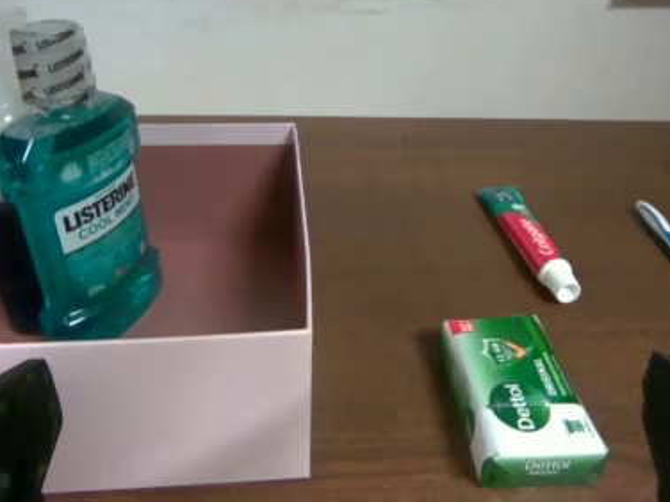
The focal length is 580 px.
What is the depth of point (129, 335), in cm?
33.6
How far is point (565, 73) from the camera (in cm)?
62.9
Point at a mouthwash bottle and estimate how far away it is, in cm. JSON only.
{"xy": [65, 152], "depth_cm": 26.2}
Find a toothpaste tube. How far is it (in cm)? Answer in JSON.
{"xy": [501, 198], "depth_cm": 46.3}
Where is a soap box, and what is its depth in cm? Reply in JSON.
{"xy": [531, 433], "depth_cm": 25.5}
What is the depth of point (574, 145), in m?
0.593
